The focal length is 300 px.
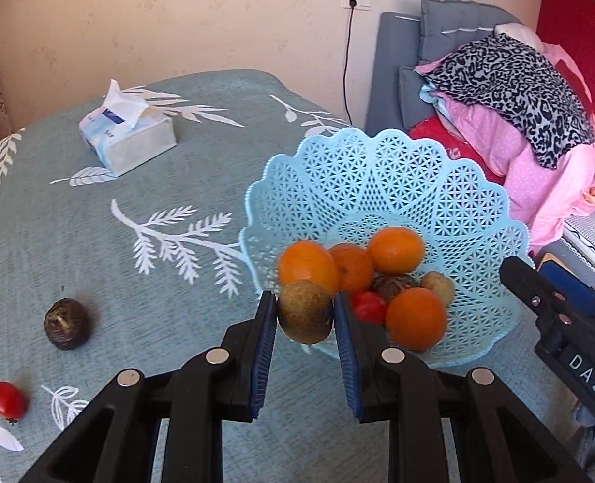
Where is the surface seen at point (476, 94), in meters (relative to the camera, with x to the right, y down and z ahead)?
(0.784, -0.635, 1.015)

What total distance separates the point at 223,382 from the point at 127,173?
0.995 ft

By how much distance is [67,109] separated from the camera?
1.179 feet

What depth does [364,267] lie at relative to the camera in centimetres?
19.3

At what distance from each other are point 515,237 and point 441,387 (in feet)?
0.584

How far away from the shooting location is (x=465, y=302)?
194 mm

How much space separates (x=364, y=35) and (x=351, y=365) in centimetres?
155.7

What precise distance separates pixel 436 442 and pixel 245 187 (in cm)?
27.3

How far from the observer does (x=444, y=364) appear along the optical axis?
13.3cm

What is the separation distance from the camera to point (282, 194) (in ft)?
0.772

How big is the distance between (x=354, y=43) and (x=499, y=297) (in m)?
1.443

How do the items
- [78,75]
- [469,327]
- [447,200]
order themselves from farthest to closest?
1. [78,75]
2. [447,200]
3. [469,327]

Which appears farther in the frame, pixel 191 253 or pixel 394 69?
pixel 394 69

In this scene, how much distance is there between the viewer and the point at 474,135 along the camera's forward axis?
106.6 centimetres

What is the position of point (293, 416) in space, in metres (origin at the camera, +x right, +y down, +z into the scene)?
(-0.003, 0.103, 0.154)

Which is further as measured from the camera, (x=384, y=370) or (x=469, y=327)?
(x=469, y=327)

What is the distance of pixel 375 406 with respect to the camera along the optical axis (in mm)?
64

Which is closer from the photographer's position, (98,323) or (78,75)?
(98,323)

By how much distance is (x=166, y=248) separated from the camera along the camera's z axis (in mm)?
231

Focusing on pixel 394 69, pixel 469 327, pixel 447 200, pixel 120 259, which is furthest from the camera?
pixel 394 69

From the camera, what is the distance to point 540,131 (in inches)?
30.00

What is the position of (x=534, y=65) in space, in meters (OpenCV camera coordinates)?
(1.096, -0.793, 0.859)

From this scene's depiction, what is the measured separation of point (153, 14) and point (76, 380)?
110.4 cm
